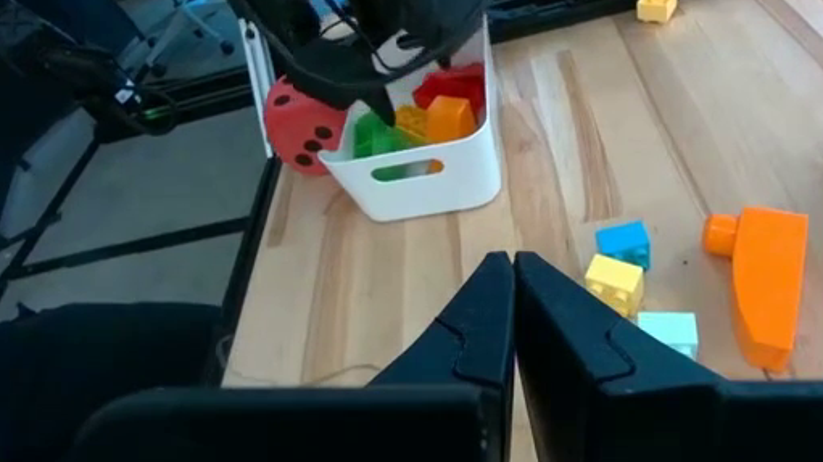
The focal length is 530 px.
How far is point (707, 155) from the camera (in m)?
0.416
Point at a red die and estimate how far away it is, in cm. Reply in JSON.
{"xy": [303, 121], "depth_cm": 46.8}
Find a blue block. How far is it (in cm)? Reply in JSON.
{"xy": [622, 242], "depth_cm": 34.4}
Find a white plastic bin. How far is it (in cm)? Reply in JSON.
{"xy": [458, 189], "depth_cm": 41.6}
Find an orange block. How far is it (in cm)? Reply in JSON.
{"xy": [757, 237], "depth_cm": 32.2}
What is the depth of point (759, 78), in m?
0.460
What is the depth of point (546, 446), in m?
0.085
